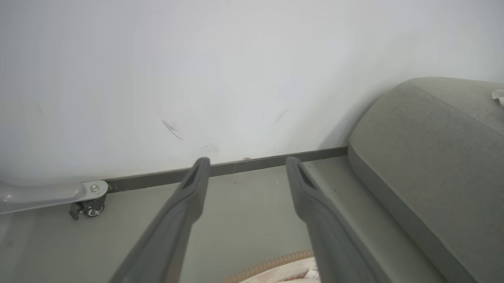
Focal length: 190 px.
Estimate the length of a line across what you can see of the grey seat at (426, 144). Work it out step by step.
True size ≈ 41.4 cm
Opposite edges: (426, 78), (426, 255)
Size in the image = 255 - 78 = 177 px
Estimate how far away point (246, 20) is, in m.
0.321
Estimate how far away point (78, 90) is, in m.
0.308
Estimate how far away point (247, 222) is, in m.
0.468
